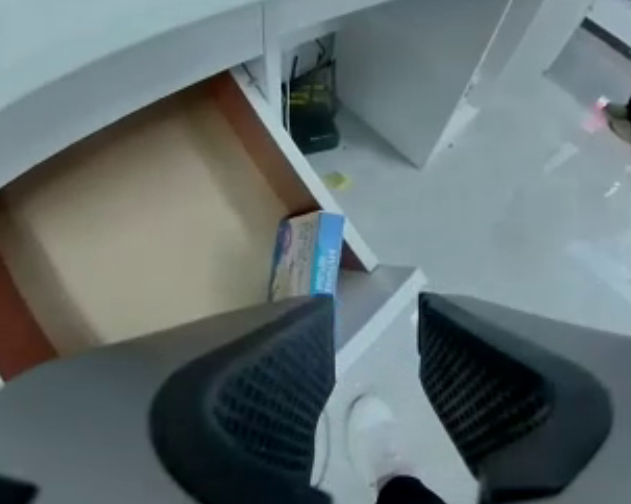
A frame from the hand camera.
1. What's the z-distance of the small blue box from the camera? (Use "can't see it" if it's out of view.)
about 263 mm
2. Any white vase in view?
no
